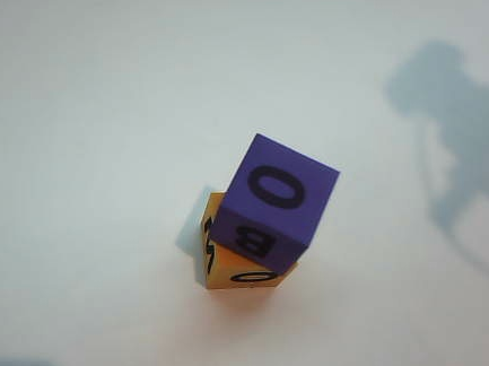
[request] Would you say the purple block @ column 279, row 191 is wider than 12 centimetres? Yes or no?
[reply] No
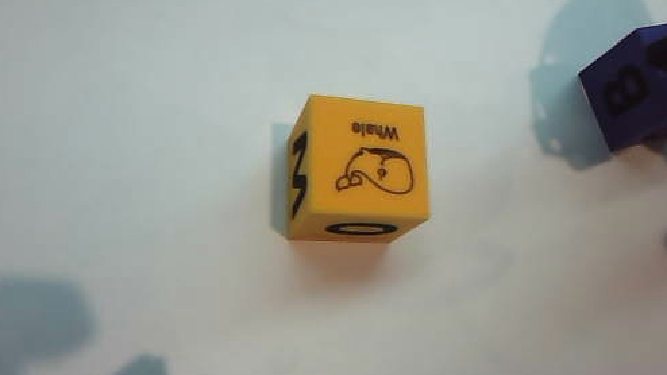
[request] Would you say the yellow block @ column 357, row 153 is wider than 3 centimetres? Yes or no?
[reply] Yes
